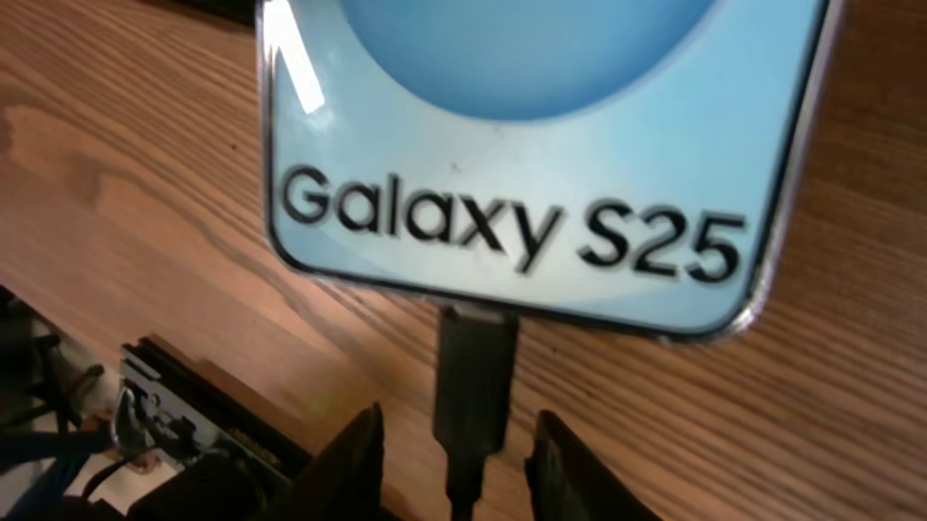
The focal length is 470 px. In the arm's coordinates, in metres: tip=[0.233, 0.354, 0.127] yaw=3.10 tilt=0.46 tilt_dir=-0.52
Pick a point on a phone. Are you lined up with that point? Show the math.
Phone: pixel (532, 152)
Going straight down, the gripper lands at: (579, 276)
Gap right in the image ≈ 0.017 m, after correcting for the viewing angle (in raw pixels, the point is left of the landing spot)
Gap up in the image ≈ 0.055 m
Image right, in the arm's axes = (cos(yaw), sin(yaw)) = (cos(3.10), sin(3.10)) = (-0.999, 0.042)
Image up, in the arm's axes = (-sin(yaw), cos(yaw)) = (-0.042, -0.999)
Move = gap right × image right + gap up × image up = 0.017 × (-0.999, 0.042) + 0.055 × (-0.042, -0.999) = (-0.019, -0.054) m
Target = tip + move = (0.233, 0.354) + (-0.019, -0.054) = (0.214, 0.300) m
Length of the move = √((-0.019)² + (-0.054)²) = 0.057 m
Lined up (within 0.02 m)? 0.057 ≥ 0.02, so no
